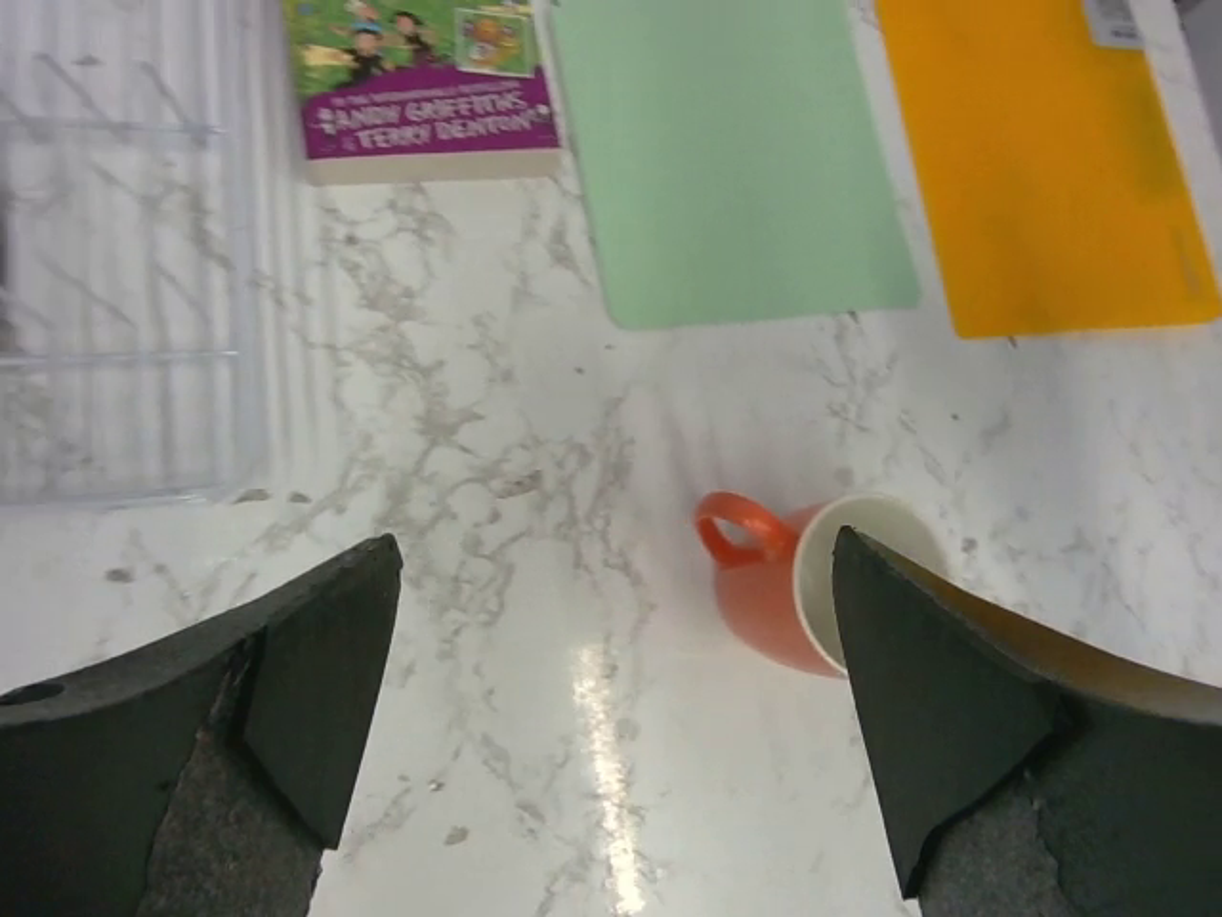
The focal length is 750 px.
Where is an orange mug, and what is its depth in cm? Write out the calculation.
Position in the image: (774, 577)
Opposite edges: (816, 673), (820, 505)
Span in the image = sqrt((820 - 816)^2 + (673 - 505)^2) = 168 px
Actual span ≈ 7.3 cm
Depth = focal length * actual span / span in the image = 750 * 7.3 / 168 = 32.6 cm
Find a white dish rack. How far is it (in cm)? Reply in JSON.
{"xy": [128, 319], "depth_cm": 34.4}
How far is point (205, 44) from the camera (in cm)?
37.8
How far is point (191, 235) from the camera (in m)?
0.359
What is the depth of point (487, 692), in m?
0.361
